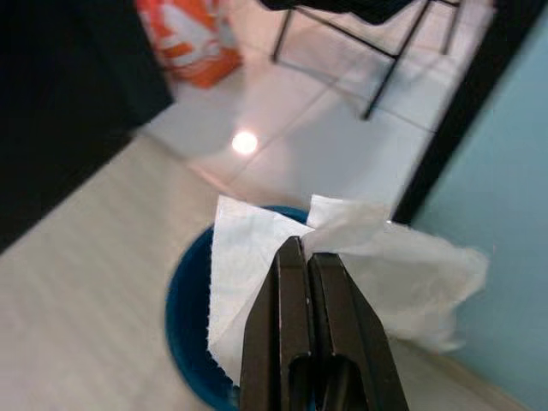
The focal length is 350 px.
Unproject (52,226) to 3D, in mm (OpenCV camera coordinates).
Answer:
(-570, 57, 896)

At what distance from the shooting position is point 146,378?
70.4 cm

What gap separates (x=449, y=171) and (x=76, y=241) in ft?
2.846

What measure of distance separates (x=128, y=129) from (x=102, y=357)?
0.584 m

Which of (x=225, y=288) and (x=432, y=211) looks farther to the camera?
(x=432, y=211)

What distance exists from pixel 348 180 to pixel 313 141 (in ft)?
0.497

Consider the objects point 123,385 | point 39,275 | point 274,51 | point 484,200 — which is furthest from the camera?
point 274,51

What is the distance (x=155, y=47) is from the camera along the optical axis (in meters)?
0.903

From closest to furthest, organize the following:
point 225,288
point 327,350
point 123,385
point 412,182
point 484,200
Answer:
point 327,350 → point 225,288 → point 484,200 → point 412,182 → point 123,385

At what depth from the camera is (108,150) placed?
94.6 centimetres

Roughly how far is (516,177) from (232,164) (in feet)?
2.390

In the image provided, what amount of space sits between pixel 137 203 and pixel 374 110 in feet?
2.298

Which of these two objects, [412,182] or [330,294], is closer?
[330,294]

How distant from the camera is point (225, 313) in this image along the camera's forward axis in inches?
4.34

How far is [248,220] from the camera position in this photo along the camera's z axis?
0.431ft

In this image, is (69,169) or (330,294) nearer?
(330,294)

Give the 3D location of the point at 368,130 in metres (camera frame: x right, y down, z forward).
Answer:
(0.262, -0.202, 0.954)

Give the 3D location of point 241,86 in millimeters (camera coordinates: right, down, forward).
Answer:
(-97, -361, 1069)

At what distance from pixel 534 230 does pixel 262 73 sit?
934mm

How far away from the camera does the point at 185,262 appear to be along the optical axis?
0.490 meters

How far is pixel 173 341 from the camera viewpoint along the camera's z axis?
444 mm

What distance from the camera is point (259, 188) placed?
0.898 meters

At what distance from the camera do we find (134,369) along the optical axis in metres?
0.714
